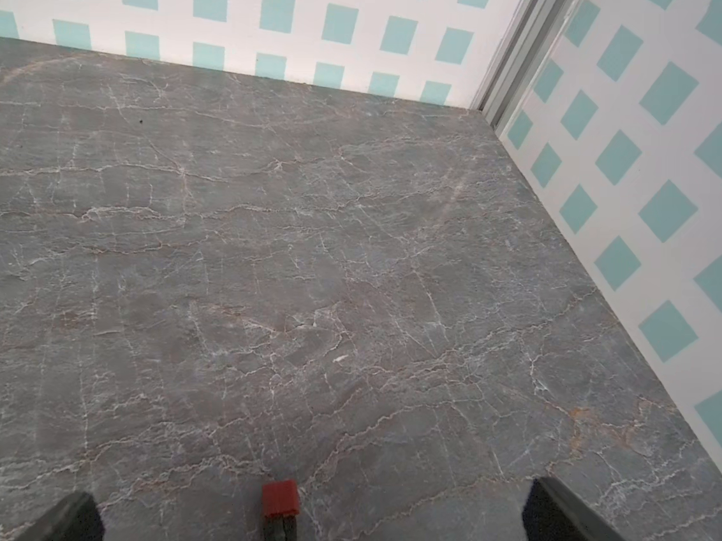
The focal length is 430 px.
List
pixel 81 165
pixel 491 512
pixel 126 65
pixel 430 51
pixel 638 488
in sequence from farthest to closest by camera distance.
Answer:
pixel 430 51 > pixel 126 65 > pixel 81 165 > pixel 638 488 > pixel 491 512

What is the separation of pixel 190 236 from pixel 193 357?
7.9 cm

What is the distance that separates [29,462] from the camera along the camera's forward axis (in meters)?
0.145

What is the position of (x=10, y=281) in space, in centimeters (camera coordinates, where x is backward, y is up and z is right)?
(-18.8, -0.5, -17.2)

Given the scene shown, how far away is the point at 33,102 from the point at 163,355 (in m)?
0.222

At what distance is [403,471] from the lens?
193 millimetres

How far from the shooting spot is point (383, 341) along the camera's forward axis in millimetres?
238

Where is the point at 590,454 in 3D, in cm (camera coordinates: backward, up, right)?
(-23.3, -8.7, 11.4)

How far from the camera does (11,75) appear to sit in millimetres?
291

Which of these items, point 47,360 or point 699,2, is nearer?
point 47,360

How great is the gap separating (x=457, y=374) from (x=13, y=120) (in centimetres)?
32.1

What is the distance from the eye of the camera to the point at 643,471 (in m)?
0.237

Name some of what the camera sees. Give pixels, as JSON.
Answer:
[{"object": "red-tipped cable", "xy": [279, 499]}]

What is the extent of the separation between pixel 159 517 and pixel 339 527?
2.75 inches

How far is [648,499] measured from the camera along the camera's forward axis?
8.90 inches

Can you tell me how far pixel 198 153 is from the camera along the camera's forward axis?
296mm

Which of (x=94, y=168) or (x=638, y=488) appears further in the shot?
(x=94, y=168)

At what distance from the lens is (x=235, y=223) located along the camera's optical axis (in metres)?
0.261
